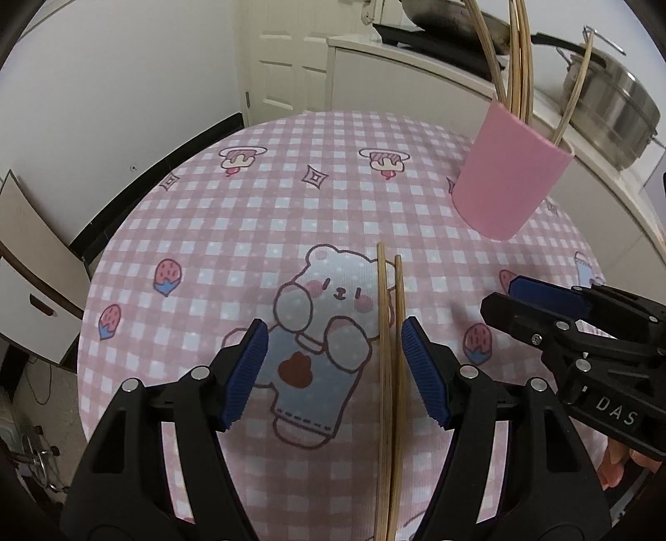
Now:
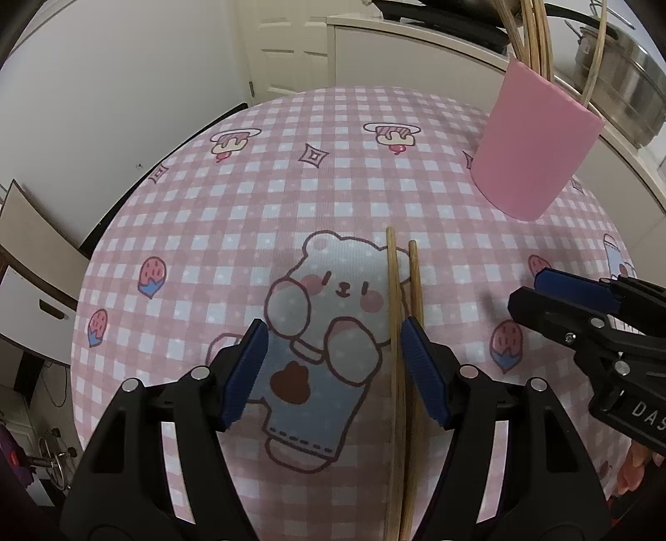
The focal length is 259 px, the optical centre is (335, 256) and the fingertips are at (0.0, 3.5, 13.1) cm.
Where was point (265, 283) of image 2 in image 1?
[274, 286]
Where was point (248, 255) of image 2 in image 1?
[258, 261]
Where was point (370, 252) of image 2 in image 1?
[363, 264]
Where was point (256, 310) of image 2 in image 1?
[266, 309]
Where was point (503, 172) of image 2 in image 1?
[479, 198]
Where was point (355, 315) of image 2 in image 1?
[349, 315]
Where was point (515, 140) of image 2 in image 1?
[490, 171]
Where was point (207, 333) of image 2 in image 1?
[221, 327]
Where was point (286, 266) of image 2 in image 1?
[292, 273]
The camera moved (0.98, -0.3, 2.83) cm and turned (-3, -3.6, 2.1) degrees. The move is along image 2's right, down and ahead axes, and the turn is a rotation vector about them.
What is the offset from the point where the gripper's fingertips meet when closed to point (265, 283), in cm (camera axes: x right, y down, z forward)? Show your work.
Match in image 1: (274, 286)
Lens distortion: small
With the camera's turn undone = (274, 286) rotated by (3, 3.6, -2.1) degrees = (292, 274)
Disparity in x = 292 - 265 = 27 px
Pixels from centre = 292 - 335 = -43 px
Depth = (focal length * move right - pixels from centre * move ahead) / disparity = (259 * 0.98 - (-43) * 2.83) / 27 = (253.82 - (-121.69)) / 27 = 375.51 / 27 = 13.9 cm
Right of the camera ≈ -3.9 cm
Down from the camera ≈ 1.5 cm
From the fingertips = (right, down, depth) - fingertips = (-3.9, 1.5, 13.9) - (0.0, 3.5, 13.1) = (-3.9, -2.0, 0.8) cm
Between the fingers? maybe
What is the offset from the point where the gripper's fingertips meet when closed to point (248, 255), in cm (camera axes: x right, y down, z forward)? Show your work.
Match in image 1: (258, 261)
Lens distortion: small
With the camera's turn undone = (258, 261) rotated by (3, 3.6, -2.1) degrees = (275, 250)
Disparity in x = 275 - 248 = 27 px
Pixels from centre = 275 - 335 = -60 px
Depth = (focal length * move right - pixels from centre * move ahead) / disparity = (259 * 0.98 - (-60) * 2.83) / 27 = (253.82 - (-169.8)) / 27 = 423.62 / 27 = 15.7 cm
Right of the camera ≈ -5.5 cm
Down from the camera ≈ -0.1 cm
From the fingertips = (right, down, depth) - fingertips = (-5.5, -0.1, 15.7) - (0.0, 3.5, 13.1) = (-5.5, -3.6, 2.6) cm
Between the fingers? no
